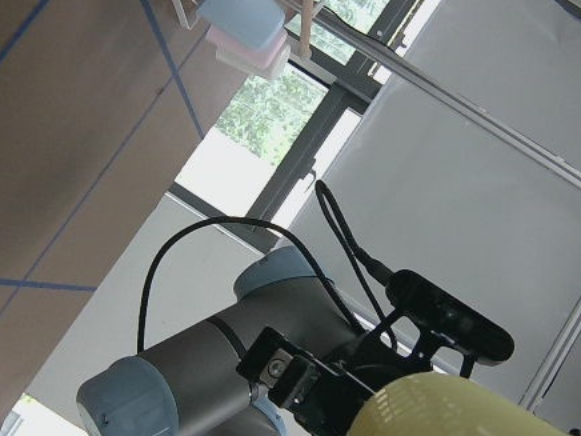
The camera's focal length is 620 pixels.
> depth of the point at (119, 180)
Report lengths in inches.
41.3
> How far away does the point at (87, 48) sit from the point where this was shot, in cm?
69.9
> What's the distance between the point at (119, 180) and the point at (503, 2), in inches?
95.2
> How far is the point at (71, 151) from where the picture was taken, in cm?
82.0
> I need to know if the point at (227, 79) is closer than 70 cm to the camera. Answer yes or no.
No.
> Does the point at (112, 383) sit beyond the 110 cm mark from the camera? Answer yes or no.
No.
